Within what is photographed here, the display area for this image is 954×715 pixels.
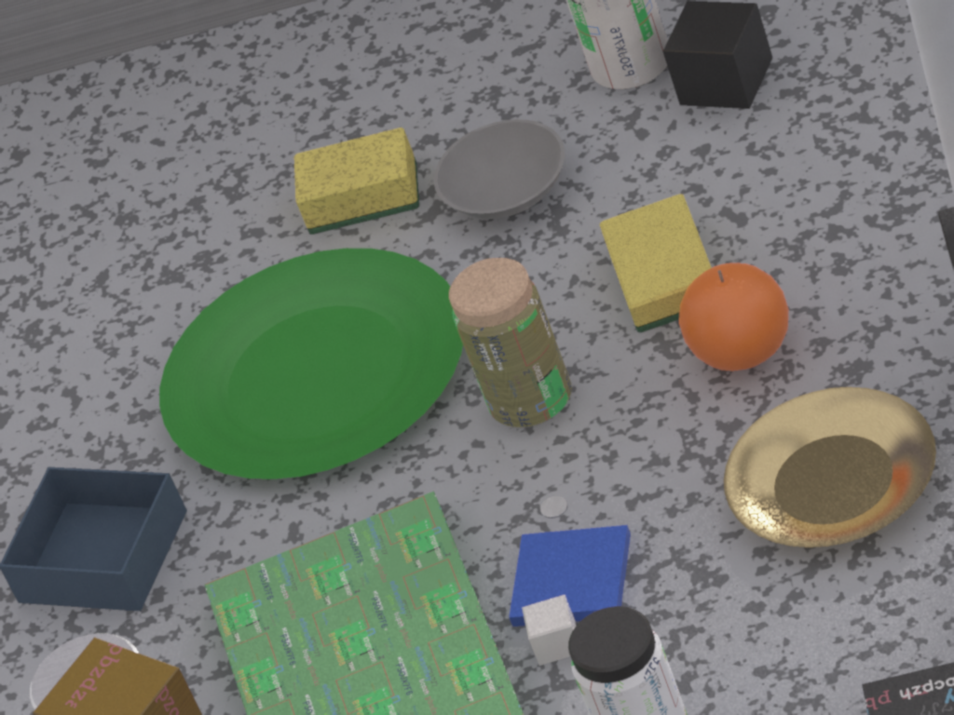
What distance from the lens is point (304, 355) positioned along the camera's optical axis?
298.6 cm

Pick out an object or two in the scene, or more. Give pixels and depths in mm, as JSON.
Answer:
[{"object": "plate", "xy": [310, 363], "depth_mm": 2978}, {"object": "bowl", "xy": [499, 168], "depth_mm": 3076}]

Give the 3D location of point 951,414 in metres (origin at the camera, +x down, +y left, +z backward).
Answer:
(0.040, -0.329, -2.768)

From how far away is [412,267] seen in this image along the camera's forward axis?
9.862 ft

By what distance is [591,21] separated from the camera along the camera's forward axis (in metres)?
3.056

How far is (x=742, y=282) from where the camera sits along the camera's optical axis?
2.815 m

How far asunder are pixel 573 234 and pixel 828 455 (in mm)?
336

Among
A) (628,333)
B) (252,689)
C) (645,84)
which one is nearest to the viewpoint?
(252,689)

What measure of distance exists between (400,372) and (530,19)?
1.298ft

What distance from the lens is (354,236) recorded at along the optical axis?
3073 millimetres

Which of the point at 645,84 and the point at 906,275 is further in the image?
the point at 645,84

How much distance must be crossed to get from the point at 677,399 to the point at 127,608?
421mm

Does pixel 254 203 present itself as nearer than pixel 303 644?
No

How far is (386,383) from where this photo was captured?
2.940m

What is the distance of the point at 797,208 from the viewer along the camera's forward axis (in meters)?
2.958

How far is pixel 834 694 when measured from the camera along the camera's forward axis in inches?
103.11

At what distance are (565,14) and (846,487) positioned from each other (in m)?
0.609

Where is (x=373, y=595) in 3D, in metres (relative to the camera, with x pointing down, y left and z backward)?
(0.165, 0.072, -2.764)
